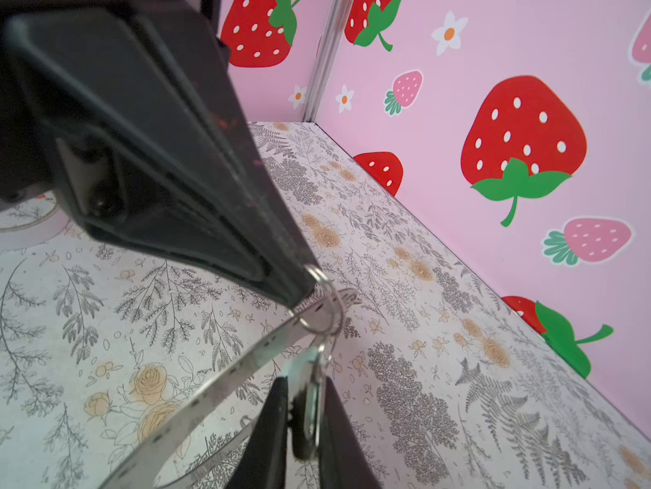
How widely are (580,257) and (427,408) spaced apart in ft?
1.122

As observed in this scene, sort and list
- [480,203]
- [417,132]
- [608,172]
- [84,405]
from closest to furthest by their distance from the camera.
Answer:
[84,405]
[608,172]
[480,203]
[417,132]

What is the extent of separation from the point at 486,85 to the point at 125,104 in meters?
0.590

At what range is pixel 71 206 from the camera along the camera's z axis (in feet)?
0.265

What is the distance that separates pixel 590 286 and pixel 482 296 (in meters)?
0.141

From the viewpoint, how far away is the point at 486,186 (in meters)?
0.528

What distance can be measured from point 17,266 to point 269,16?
0.617 m

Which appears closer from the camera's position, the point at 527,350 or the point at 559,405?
the point at 559,405

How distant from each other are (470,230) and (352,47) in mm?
489

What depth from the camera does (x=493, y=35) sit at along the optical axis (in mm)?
472

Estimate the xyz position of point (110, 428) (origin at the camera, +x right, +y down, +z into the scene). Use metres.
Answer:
(-0.174, 0.139, 0.210)

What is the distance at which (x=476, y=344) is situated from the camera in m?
0.420

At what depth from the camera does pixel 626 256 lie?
0.421 metres

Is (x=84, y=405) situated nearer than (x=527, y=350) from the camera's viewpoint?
Yes

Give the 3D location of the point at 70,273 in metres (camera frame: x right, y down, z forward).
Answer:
(-0.275, 0.029, 0.273)

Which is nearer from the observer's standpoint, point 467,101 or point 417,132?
point 467,101

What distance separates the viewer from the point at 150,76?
0.059 m

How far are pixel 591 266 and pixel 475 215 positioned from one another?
6.84 inches

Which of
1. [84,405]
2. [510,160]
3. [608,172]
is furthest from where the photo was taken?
[510,160]

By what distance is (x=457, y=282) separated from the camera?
503 mm

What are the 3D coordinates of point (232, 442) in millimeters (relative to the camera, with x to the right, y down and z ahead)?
(-81, 160, 234)

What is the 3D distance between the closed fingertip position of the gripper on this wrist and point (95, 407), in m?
0.231

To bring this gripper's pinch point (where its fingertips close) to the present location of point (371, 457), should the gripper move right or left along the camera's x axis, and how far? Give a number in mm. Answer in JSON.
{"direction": "right", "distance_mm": 52}

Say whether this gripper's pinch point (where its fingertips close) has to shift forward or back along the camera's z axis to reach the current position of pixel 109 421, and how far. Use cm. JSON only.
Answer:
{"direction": "forward", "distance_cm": 11.7}

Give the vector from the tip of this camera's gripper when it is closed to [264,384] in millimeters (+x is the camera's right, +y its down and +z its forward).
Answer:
(-53, 84, 180)

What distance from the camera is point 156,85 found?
6.0 cm

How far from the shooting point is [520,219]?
0.501 meters
